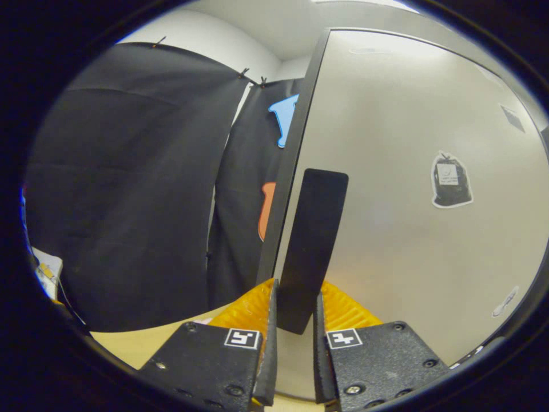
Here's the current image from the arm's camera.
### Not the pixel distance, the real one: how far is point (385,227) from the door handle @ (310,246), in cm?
5.8

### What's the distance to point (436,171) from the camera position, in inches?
3.7

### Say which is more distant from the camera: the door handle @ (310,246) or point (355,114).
point (355,114)

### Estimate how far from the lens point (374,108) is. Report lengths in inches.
4.7

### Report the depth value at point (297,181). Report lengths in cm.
14.7

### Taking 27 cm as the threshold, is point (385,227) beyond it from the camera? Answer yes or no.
no

